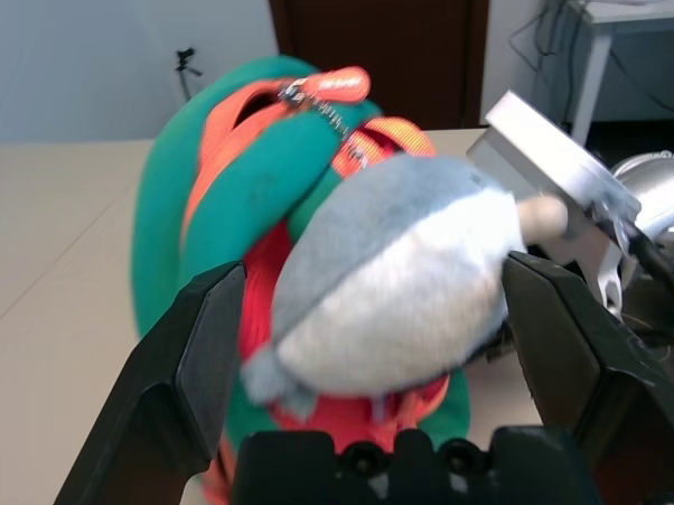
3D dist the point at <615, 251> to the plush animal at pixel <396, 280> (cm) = 11.1
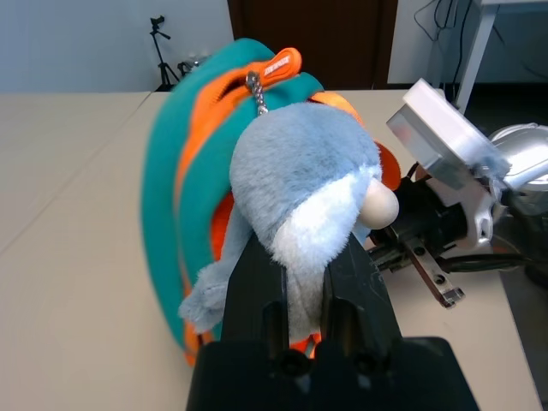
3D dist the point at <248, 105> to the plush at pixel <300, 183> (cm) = 8.5
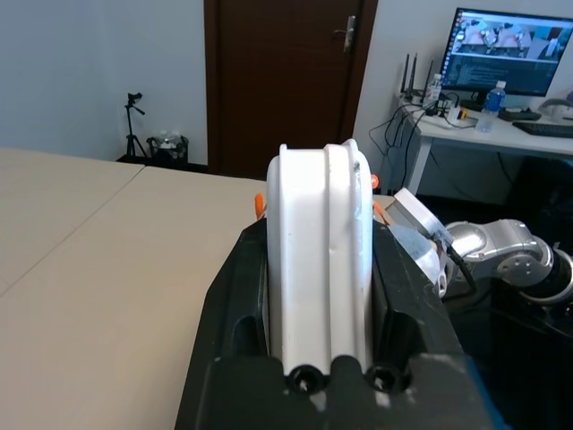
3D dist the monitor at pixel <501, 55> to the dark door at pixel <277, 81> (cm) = 124.6
